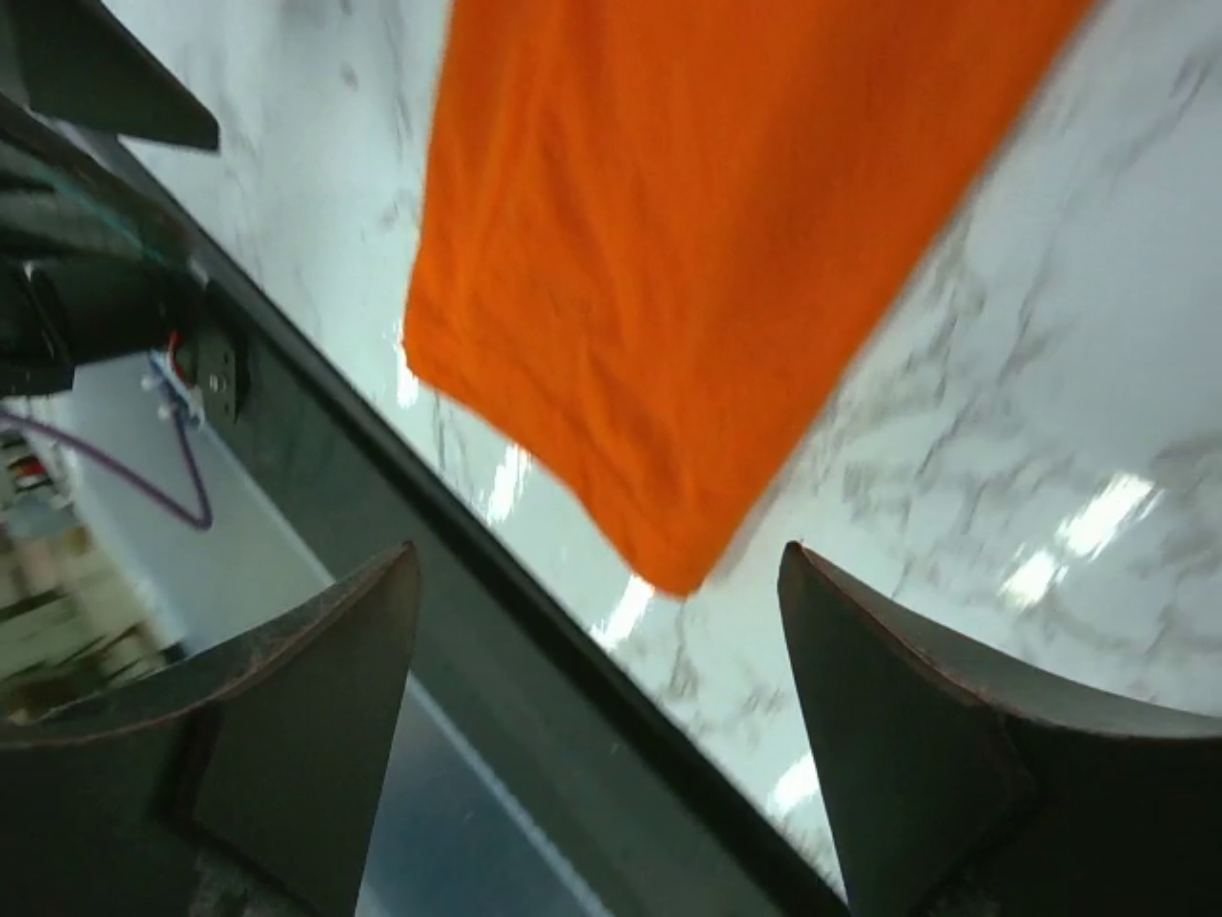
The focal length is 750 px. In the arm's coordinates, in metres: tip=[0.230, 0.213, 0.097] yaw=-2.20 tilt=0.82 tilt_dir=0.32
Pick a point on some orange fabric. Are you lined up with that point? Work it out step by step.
Orange fabric: at (684, 199)
Spot straight below the gripper: (796, 440)
Error right in the picture ≈ -0.039 m
Error up in the picture ≈ 0.061 m
Picture right, in the arm's axes = (cos(yaw), sin(yaw)) = (cos(-2.20), sin(-2.20)) = (-0.589, -0.808)
Picture up, in the arm's axes = (-sin(yaw), cos(yaw)) = (0.808, -0.589)
Move = error right * picture right + error up * picture up = -0.039 * (-0.589, -0.808) + 0.061 * (0.808, -0.589) = (0.072, -0.004) m
Target = tip + move = (0.230, 0.213) + (0.072, -0.004) = (0.302, 0.209) m
Distance to move = sqrt(0.072^2 + (-0.004)^2) = 0.072 m
Lined up (within 0.02 m)? 0.072 >= 0.02, so no
